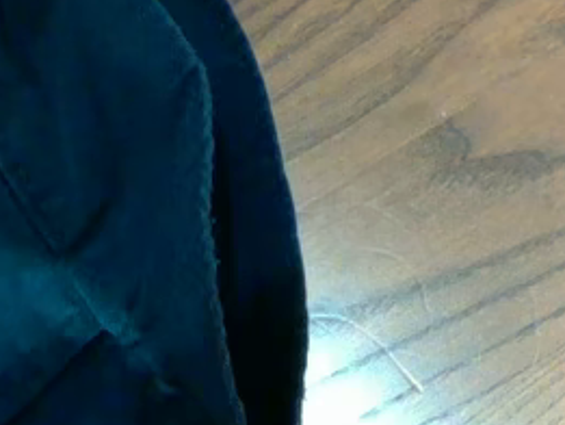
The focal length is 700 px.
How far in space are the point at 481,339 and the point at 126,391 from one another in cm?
12.1

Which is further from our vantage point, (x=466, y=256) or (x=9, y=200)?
(x=466, y=256)

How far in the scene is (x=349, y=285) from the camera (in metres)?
0.219

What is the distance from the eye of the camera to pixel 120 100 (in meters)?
0.173

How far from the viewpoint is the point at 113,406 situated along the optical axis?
19.2 centimetres

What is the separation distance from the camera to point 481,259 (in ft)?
0.752

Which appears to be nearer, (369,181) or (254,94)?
(254,94)

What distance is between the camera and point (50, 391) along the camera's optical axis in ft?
0.638

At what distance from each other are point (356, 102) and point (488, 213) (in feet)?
0.192

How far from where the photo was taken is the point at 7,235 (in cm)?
18.6

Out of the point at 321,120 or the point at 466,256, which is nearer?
the point at 321,120

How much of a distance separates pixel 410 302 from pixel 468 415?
53mm

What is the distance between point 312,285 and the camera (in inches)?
8.46

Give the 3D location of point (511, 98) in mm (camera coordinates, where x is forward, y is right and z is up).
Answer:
(217, 69, 34)

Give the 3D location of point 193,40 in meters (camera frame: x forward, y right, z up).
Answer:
(0.174, -0.022, 0.041)

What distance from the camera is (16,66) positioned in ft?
0.583

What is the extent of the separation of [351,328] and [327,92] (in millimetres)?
74

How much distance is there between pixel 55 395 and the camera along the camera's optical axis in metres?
0.195

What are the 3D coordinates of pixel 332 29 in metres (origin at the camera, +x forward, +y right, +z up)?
(0.197, 0.014, 0.050)

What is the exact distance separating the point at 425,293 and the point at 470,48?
0.076 metres

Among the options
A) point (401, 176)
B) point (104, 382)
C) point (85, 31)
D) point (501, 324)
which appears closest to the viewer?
point (85, 31)

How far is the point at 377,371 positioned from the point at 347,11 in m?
0.113

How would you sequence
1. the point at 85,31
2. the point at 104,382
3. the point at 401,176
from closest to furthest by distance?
the point at 85,31, the point at 104,382, the point at 401,176
